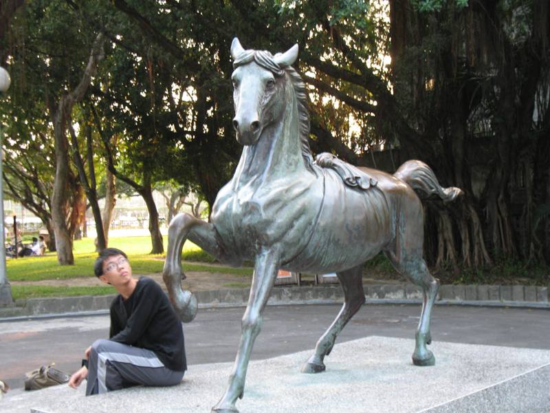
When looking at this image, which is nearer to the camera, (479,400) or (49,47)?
(479,400)

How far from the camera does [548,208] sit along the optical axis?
13938mm

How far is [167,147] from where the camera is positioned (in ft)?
67.8

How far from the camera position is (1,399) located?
5527 millimetres

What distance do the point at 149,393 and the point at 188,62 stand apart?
35.1ft

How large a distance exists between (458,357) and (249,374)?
1.67 m

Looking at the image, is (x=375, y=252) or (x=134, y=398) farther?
(x=375, y=252)

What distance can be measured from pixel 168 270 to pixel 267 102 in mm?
1130

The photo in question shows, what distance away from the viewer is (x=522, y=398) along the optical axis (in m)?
4.61

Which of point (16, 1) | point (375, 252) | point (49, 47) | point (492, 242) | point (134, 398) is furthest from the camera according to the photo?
point (49, 47)

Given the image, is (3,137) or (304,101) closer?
(304,101)

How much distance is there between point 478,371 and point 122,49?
14435 millimetres

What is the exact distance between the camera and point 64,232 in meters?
19.4

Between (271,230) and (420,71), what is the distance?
33.5 ft

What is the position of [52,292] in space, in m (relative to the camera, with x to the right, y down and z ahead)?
(-4.29, 1.65, 13.20)

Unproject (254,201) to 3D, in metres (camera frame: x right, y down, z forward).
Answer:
(-0.12, -0.03, 4.01)

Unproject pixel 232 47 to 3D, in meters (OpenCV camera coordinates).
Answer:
(-0.26, -0.98, 4.23)

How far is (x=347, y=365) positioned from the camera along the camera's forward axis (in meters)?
5.06

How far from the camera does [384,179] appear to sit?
5.07 meters

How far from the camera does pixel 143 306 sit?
14.3 feet

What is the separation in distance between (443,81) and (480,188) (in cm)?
368

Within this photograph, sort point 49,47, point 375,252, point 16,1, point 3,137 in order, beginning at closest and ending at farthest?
point 375,252, point 16,1, point 49,47, point 3,137

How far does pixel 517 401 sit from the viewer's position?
14.9 feet
